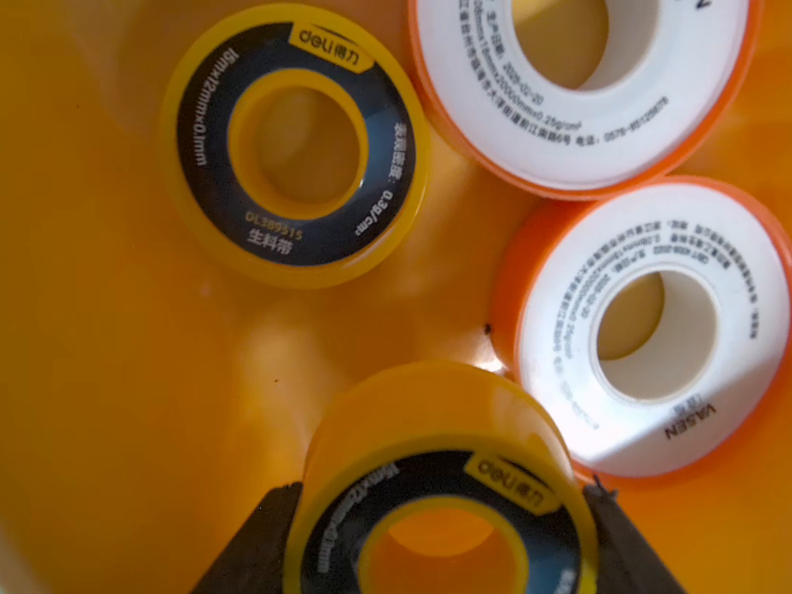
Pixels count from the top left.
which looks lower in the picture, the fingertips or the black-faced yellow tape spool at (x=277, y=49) the fingertips
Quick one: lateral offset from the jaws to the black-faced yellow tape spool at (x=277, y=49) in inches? 1.2 in to the left
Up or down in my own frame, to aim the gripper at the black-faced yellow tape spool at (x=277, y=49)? up
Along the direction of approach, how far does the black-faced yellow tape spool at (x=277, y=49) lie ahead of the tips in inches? 1.6 in
